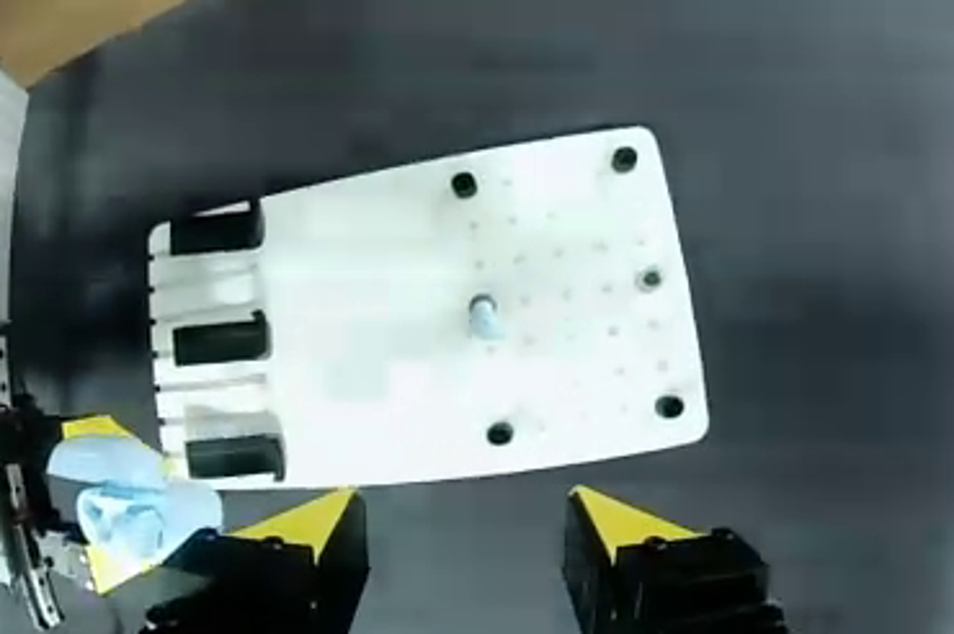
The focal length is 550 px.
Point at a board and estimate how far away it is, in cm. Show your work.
Location: (565, 372)
Endpoints: (393, 167), (442, 478)
Apparent size = √((442 - 393)² + (478 - 167)²) = 315 px
True size ≈ 15.9 cm
Distance = focal length · true size / apparent size = 550 · 15.9 / 315 = 27.8 cm
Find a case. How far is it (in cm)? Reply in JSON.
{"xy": [130, 503], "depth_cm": 13.6}
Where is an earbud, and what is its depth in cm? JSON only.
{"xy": [483, 318], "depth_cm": 25.5}
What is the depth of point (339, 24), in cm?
30.3
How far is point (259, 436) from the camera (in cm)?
26.2
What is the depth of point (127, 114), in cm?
31.8
